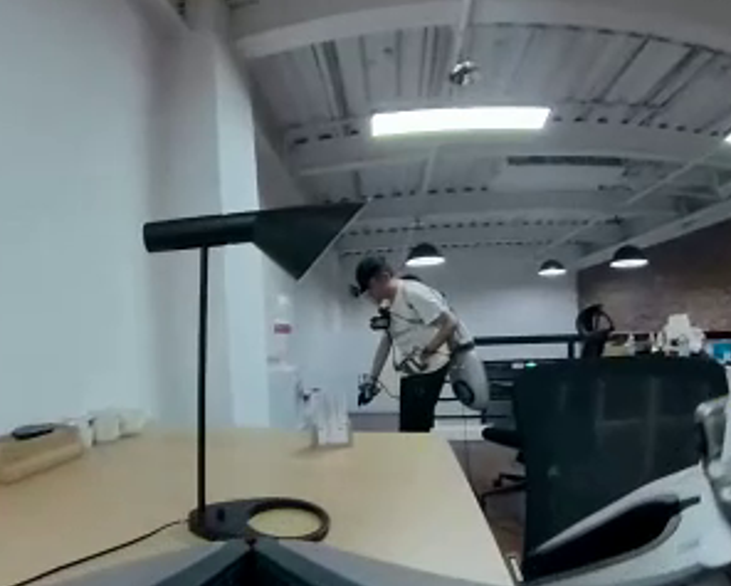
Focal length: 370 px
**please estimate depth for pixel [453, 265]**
It's 5.25 meters away.

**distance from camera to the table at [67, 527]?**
Depth: 0.36 meters.

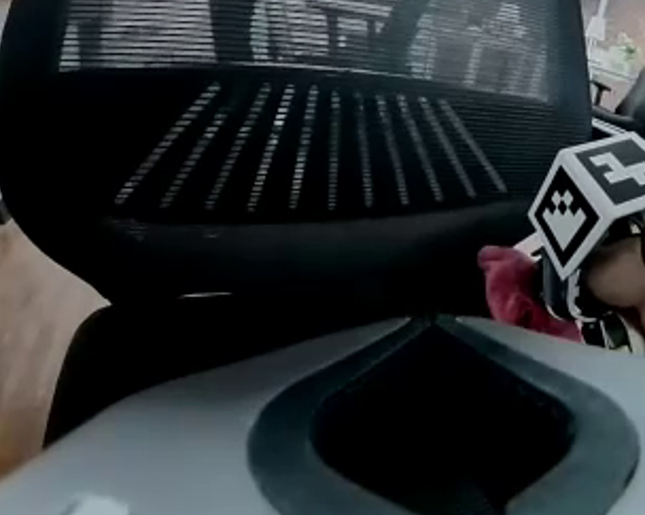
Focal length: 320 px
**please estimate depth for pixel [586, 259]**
It's 0.15 meters away.

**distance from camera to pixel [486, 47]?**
Depth: 0.20 meters.

